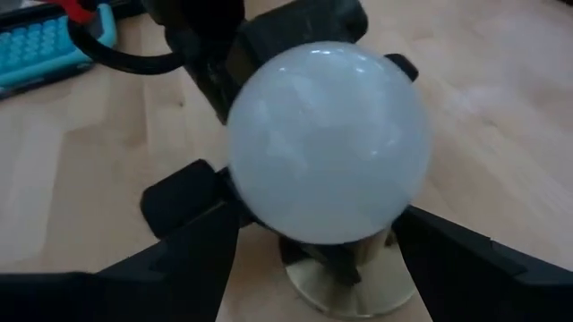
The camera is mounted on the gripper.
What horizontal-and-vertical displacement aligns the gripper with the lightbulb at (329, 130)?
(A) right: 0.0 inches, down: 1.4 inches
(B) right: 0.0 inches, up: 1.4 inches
(B)
